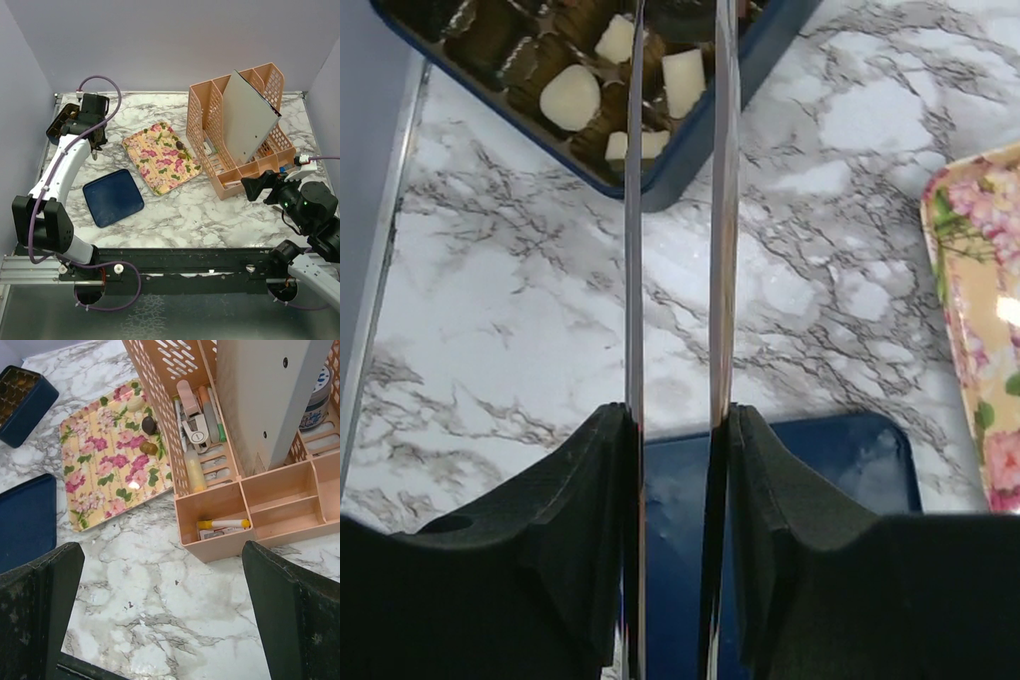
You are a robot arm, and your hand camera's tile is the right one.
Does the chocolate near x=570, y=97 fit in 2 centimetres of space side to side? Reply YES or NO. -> NO.
